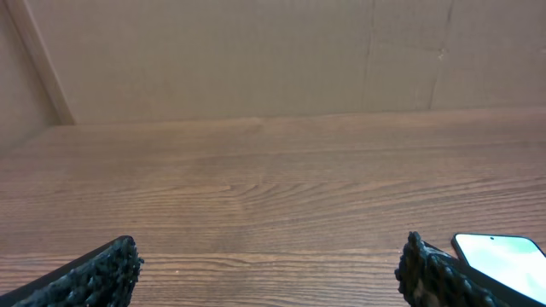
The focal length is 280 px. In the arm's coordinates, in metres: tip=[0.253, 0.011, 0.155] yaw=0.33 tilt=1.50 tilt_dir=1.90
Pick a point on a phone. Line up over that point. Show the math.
Phone: pixel (507, 257)
Going straight down, the gripper lands: below the picture
Gap right in the picture ≈ 0.221 m
Gap up in the picture ≈ 0.115 m
Picture right, in the arm's axes = (cos(yaw), sin(yaw)) = (cos(0.33), sin(0.33)) = (0.946, 0.324)
Picture up, in the arm's axes = (-sin(yaw), cos(yaw)) = (-0.324, 0.946)
Move = gap right × picture right + gap up × picture up = 0.221 × (0.946, 0.324) + 0.115 × (-0.324, 0.946) = (0.172, 0.180) m
Goal = tip + move = (0.253, 0.011) + (0.172, 0.180) = (0.425, 0.191) m
Length of the move = √(0.172² + 0.180²) = 0.249 m
Lined up before moving (within 0.02 m)? 0.249 ≥ 0.02, so no
